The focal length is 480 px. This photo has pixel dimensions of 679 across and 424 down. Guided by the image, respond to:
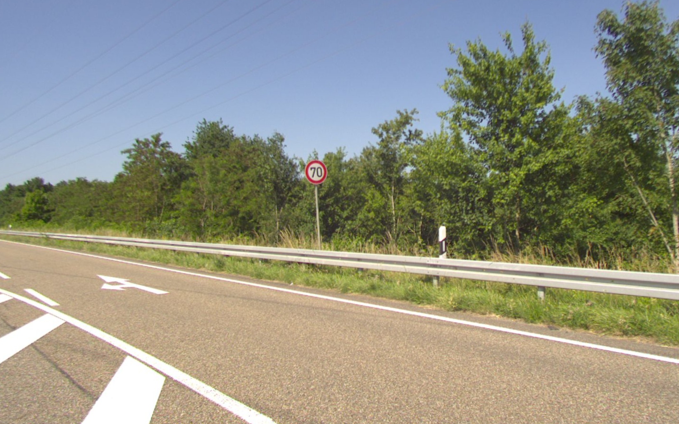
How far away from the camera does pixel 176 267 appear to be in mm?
15774

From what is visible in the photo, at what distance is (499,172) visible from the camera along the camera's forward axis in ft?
38.1

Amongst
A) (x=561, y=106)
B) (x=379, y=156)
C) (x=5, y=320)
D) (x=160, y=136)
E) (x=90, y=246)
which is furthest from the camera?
(x=160, y=136)

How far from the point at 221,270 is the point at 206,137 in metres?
33.0

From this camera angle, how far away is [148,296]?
9751 mm

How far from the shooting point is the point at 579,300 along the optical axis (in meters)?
6.57

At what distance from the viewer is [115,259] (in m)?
20.2

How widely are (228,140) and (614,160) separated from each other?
127 ft

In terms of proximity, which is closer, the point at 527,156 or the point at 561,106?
the point at 527,156

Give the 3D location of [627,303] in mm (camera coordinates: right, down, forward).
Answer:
(4454, 1379, 7061)

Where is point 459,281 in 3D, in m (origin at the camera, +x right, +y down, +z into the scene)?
(2.12, 1.18, 8.24)

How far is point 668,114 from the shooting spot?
10.6 m

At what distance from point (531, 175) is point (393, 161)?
634 centimetres

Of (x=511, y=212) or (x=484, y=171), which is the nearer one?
(x=484, y=171)

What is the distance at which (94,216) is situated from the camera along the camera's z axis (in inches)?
2096

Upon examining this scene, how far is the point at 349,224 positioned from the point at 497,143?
11.1 m

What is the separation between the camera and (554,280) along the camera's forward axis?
21.8 ft

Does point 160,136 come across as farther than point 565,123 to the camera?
Yes

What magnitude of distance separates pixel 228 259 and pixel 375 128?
690cm

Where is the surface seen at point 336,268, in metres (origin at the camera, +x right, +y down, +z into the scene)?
(-0.06, 1.27, 11.07)

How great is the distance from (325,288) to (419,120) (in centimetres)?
931

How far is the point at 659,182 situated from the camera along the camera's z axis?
11043 millimetres

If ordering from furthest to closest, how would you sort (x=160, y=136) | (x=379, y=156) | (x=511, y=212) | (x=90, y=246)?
(x=160, y=136) → (x=90, y=246) → (x=379, y=156) → (x=511, y=212)
